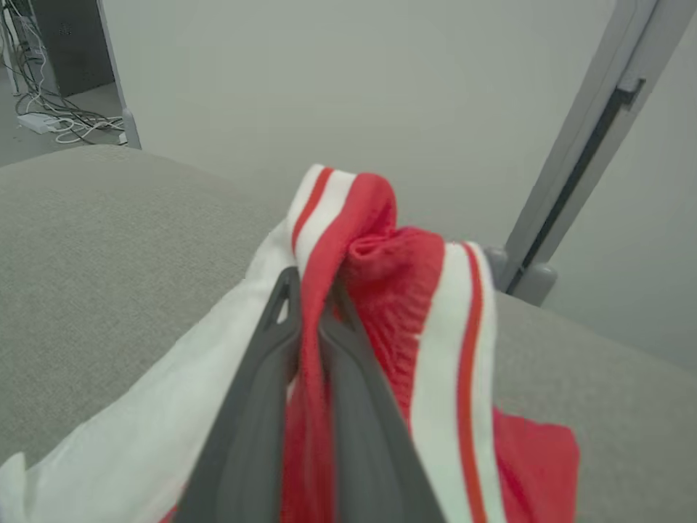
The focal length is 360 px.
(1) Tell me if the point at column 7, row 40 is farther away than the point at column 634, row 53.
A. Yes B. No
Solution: A. Yes
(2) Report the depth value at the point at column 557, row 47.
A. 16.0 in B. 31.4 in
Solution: A. 16.0 in
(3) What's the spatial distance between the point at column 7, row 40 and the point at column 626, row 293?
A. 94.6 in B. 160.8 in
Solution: A. 94.6 in
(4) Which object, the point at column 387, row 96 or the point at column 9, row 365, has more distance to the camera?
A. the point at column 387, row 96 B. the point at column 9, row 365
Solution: A. the point at column 387, row 96
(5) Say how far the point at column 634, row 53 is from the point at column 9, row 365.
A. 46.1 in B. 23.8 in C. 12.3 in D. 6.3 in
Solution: B. 23.8 in
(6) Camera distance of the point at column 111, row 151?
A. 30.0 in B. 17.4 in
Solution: B. 17.4 in
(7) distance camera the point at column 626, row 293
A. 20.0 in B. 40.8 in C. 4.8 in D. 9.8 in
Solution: A. 20.0 in
